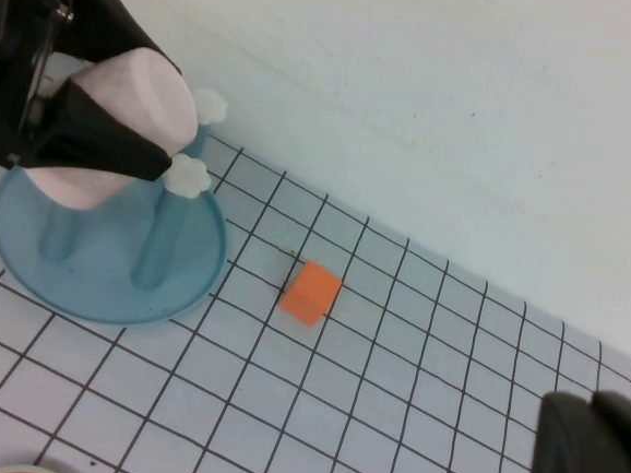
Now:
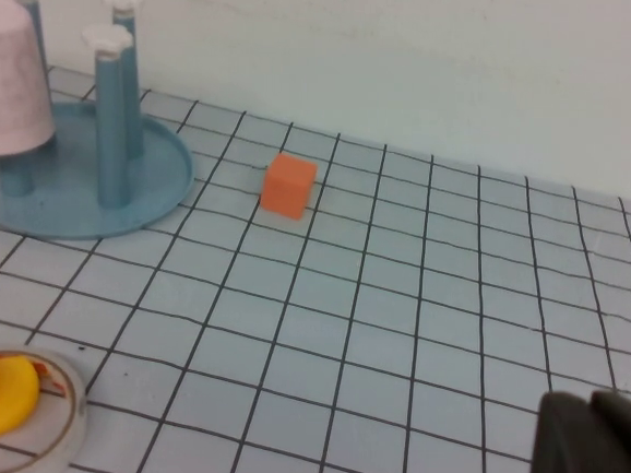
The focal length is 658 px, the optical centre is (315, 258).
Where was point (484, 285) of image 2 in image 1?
[458, 434]
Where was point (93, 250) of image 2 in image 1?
[116, 341]
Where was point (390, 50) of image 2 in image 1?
[442, 172]
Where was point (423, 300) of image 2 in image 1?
[401, 446]
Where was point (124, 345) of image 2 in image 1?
[131, 465]
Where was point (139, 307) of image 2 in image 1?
[149, 419]
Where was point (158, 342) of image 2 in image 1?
[161, 464]
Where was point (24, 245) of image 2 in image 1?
[52, 325]
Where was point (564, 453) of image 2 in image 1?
on the gripper
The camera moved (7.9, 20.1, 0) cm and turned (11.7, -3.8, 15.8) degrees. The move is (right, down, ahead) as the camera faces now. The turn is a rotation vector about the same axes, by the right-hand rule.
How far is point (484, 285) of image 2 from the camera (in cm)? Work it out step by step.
Match in image 1: (458, 434)
Lens distortion: small
With the camera's turn undone = (458, 434) rotated by (-11.7, 3.8, -15.8) degrees = (583, 534)
Disparity in y = 534 - 285 = 249 px
Pixels from centre = 534 - 258 = 276 px
Depth = (focal length · move down - pixels from centre · move ahead) / disparity = (658 · 20.1 - 276 · 0) / 249 = (13225.8 - 0) / 249 = 13225.8 / 249 = 53.1 cm
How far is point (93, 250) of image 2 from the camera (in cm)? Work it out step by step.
Match in image 1: (116, 341)
Lens distortion: small
With the camera's turn undone = (116, 341) rotated by (-11.7, 3.8, -15.8) degrees = (203, 527)
Disparity in y = 527 - 250 = 277 px
Pixels from centre = 527 - 258 = 269 px
Depth = (focal length · move down - pixels from centre · move ahead) / disparity = (658 · 20.1 - 269 · 0) / 277 = (13225.8 - 0) / 277 = 13225.8 / 277 = 47.7 cm
